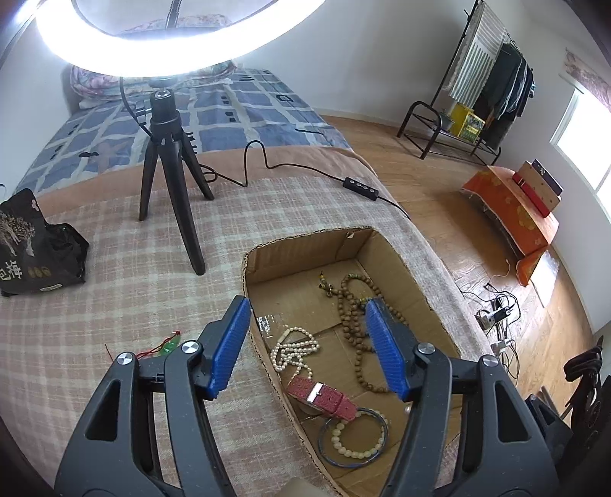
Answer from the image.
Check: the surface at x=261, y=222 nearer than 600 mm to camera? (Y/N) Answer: Y.
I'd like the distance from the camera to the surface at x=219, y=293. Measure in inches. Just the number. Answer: 9.9
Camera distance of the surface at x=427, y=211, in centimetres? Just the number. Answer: 108.3
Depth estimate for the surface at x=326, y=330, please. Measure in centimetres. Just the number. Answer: 24.4
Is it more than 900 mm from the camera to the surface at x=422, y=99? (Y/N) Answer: Y.
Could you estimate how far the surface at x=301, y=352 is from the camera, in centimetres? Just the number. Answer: 22.3
